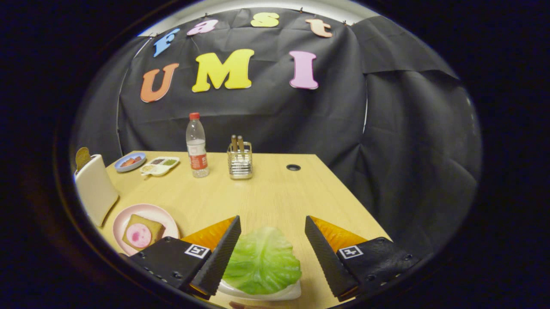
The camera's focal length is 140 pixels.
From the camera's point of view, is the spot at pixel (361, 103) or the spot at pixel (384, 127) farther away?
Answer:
spot at pixel (361, 103)
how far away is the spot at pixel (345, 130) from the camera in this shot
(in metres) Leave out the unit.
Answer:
0.777
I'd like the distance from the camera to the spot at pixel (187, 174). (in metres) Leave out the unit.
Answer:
0.418
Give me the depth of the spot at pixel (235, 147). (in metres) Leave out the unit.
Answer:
0.371
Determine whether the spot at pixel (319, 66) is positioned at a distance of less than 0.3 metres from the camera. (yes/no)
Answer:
no
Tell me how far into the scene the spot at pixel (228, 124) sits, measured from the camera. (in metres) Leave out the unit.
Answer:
0.722
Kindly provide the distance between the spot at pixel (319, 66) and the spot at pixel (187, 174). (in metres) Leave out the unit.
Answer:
0.947
